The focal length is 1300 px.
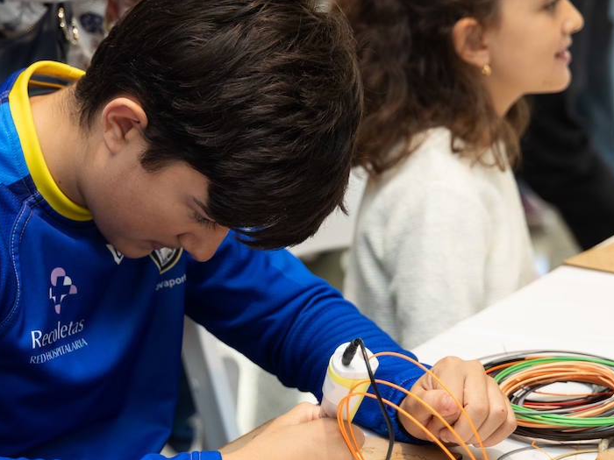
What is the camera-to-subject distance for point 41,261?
1.20m

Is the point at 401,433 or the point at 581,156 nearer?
the point at 401,433

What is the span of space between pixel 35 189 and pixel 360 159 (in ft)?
2.31

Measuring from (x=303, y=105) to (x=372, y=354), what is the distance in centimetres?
32

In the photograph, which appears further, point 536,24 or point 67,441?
point 536,24

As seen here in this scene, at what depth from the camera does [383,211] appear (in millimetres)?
1813

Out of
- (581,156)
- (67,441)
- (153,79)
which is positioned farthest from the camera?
(581,156)

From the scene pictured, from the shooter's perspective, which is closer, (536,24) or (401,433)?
(401,433)

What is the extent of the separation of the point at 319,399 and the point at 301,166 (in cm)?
33

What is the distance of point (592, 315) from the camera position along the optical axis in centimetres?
153

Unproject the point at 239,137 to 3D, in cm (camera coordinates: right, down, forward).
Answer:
(-6, -8, 108)

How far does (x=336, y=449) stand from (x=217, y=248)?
11.9 inches

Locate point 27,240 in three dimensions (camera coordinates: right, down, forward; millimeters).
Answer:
(-254, 9, 1183)

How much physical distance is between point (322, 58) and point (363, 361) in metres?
0.26

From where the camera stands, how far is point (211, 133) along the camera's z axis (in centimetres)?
109

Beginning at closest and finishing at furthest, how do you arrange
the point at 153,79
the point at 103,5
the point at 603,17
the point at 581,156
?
the point at 153,79 < the point at 103,5 < the point at 581,156 < the point at 603,17

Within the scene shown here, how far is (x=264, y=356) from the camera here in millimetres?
1486

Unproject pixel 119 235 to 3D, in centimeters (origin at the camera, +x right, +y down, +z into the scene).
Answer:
(-18, 0, 122)

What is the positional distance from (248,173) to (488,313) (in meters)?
0.53

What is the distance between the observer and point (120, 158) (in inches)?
45.3

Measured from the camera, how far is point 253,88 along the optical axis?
1.08 m

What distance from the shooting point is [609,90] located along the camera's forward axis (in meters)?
3.76

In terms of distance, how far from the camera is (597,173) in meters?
2.99
